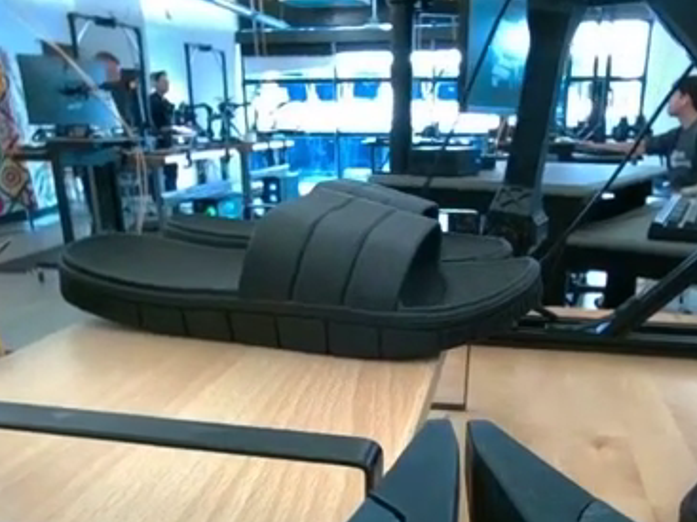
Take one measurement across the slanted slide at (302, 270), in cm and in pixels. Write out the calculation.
Physical span ≈ 24.3 cm
Edge pixels: (73, 244), (537, 298)
Span in pixels = sqrt((537 - 73)^2 + (298 - 244)^2) = 467 px
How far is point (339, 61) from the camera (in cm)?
408.8
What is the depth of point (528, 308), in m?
0.286
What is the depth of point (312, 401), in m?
0.228
